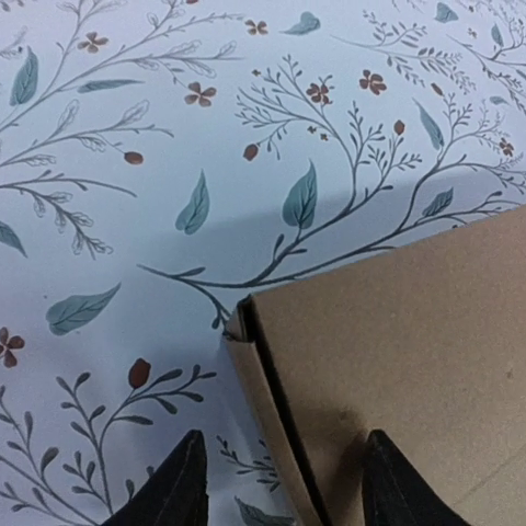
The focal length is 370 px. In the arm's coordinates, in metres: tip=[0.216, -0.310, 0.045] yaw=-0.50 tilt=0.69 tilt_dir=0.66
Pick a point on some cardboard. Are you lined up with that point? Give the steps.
Cardboard: at (453, 342)
Spot straight below the gripper: (286, 450)
Error right in the image ~ 0.054 m
Error up in the image ~ 0.030 m
Image right, in the arm's axes = (cos(yaw), sin(yaw)) = (cos(-0.50), sin(-0.50)) = (0.878, -0.479)
Image up, in the arm's axes = (-sin(yaw), cos(yaw)) = (0.479, 0.878)
Move = error right * image right + error up * image up = 0.054 * (0.878, -0.479) + 0.030 * (0.479, 0.878) = (0.062, 0.000) m
Goal = tip + move = (0.216, -0.310) + (0.062, 0.000) = (0.278, -0.310) m
Length of the move = sqrt(0.062**2 + 0.000**2) = 0.062 m
Lined up (within 0.02 m)? 0.062 >= 0.02, so no
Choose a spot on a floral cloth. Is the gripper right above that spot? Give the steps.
Floral cloth: at (152, 161)
Spot straight below the gripper: (286, 450)
Error right in the image ~ -0.042 m
Error up in the image ~ 0.100 m
Image right, in the arm's axes = (cos(yaw), sin(yaw)) = (cos(-0.50), sin(-0.50)) = (0.878, -0.479)
Image up, in the arm's axes = (-sin(yaw), cos(yaw)) = (0.479, 0.878)
Move = error right * image right + error up * image up = -0.042 * (0.878, -0.479) + 0.100 * (0.479, 0.878) = (0.011, 0.108) m
Goal = tip + move = (0.216, -0.310) + (0.011, 0.108) = (0.227, -0.202) m
Length of the move = sqrt(0.011**2 + 0.108**2) = 0.109 m
Lined up (within 0.02 m)? 0.109 >= 0.02, so no
